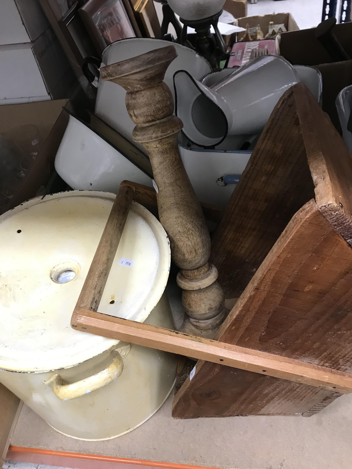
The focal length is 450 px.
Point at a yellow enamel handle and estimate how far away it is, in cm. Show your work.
Location: (88, 381)
Edge pixels: (55, 394), (123, 366)
Size in the image = √((123 - 55)² + (394 - 366)²) = 74 px
Physical size ≈ 10.2 cm
Depth = focal length · physical size / size in the image = 450 · 10.2 / 74 = 62.0 cm
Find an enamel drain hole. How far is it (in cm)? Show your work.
Location: (65, 271)
Edge pixels: (50, 278), (79, 265)
Size in the image = √((79 - 50)² + (278 - 265)²) = 32 px
Physical size ≈ 5.1 cm
Depth = focal length · physical size / size in the image = 450 · 5.1 / 32 = 71.7 cm
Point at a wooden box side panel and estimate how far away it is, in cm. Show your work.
Location: (262, 200)
Edge pixels: (225, 295), (292, 90)
Size in the image = √((292 - 225)² + (295 - 90)²) = 216 px
Physical size ≈ 37.9 cm
Depth = focal length · physical size / size in the image = 450 · 37.9 / 216 = 79.0 cm
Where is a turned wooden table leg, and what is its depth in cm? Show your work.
Location: (171, 185)
Edge pixels: (138, 56), (213, 335)
Size in the image = √((213 - 138)² + (335 - 56)²) = 289 px
Physical size ≈ 45.4 cm
Depth = focal length · physical size / size in the image = 450 · 45.4 / 289 = 70.7 cm
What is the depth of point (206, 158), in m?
0.83
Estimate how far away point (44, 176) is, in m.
0.98
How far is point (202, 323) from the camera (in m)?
0.82
